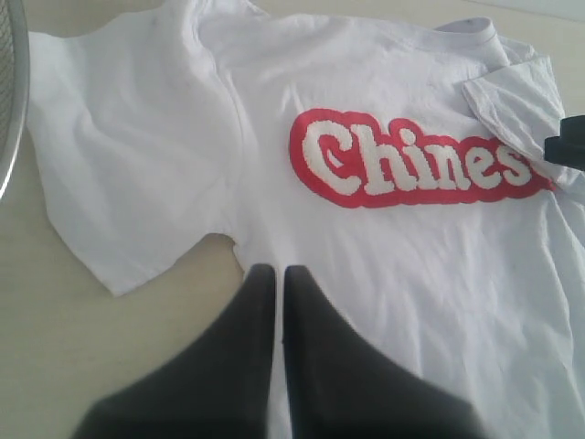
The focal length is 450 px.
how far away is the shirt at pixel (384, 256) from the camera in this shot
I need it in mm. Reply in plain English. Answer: The image puts the shirt at pixel (384, 256) at a depth of 343 mm.
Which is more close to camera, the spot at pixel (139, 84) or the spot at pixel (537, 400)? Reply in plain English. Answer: Measured from the camera, the closer of the spot at pixel (139, 84) and the spot at pixel (537, 400) is the spot at pixel (139, 84).
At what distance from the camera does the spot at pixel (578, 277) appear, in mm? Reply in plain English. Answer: The spot at pixel (578, 277) has a depth from the camera of 417 mm.
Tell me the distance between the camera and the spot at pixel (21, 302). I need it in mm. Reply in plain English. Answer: The distance from the camera to the spot at pixel (21, 302) comes out to 247 mm.
